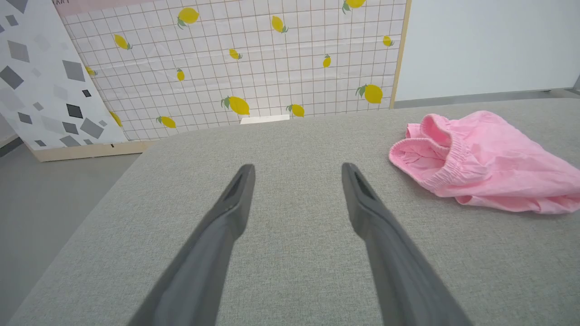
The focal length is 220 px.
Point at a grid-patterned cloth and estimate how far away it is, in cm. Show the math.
Location: (278, 77)
Endpoints: (93, 78), (401, 37)
Apparent span = √((401 - 93)² + (78 - 37)²) = 311 px
Real span ≈ 123.5 cm
Depth = focal length · real span / apparent span = 220 · 123.5 / 311 = 87.4 cm
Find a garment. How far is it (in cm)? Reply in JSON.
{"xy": [470, 157], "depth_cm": 23.5}
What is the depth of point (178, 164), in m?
0.381
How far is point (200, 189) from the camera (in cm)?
31.6
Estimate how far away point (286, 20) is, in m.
0.786
